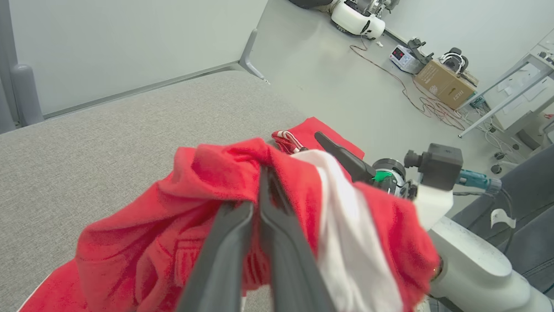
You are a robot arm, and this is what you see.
Q1. Need the closer of pixel (316,98) and pixel (364,92) to the camera.
A1. Pixel (316,98).

Q2. Does pixel (435,41) or pixel (386,146) sit farther from the camera?
A2. Farther: pixel (435,41)

Q3. Depth to pixel (281,24), please.
A3. 240 cm.

Q4. Work out which of pixel (24,171) and pixel (420,97) is closer to the camera.
A4. That's pixel (24,171).

